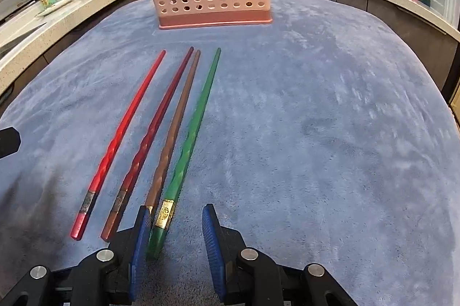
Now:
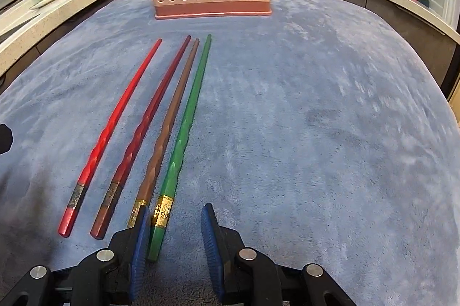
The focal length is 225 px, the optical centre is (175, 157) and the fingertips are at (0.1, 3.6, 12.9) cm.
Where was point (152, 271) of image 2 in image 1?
[156, 270]
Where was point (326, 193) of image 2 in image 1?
[319, 198]
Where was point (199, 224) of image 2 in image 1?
[200, 226]
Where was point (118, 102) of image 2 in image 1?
[125, 114]
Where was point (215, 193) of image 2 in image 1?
[215, 199]
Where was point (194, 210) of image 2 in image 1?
[195, 214]
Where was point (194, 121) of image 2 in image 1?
[198, 132]
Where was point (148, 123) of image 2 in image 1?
[153, 134]
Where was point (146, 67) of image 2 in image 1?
[151, 78]
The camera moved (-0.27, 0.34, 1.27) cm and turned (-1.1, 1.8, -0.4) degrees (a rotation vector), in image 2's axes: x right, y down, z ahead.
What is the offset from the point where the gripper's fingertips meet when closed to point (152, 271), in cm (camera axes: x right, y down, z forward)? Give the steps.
Same point in image 1: (156, 270)
Lens distortion: too large to triangulate
Depth by eye ~ 11.2 cm
Right of the camera ~ -1.3 cm
Down from the camera ~ 6.3 cm
From the fingertips = (right, down, depth) - fingertips = (-1.3, 6.3, 11.2) - (0.1, 3.6, 12.9) = (-1.4, 2.7, -1.7) cm
Is that point where the fingertips would close? no
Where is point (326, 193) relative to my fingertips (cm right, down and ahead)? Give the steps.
Same point in image 1: (319, 198)
Lens distortion: too large to triangulate
Depth by eye ~ 11.6 cm
Right of the camera ~ 9.4 cm
Down from the camera ~ 2.2 cm
From the fingertips = (right, down, depth) - fingertips = (9.4, 2.2, 11.6) - (0.1, 3.6, 12.9) = (9.3, -1.4, -1.3) cm
Is that point where the fingertips would close? no
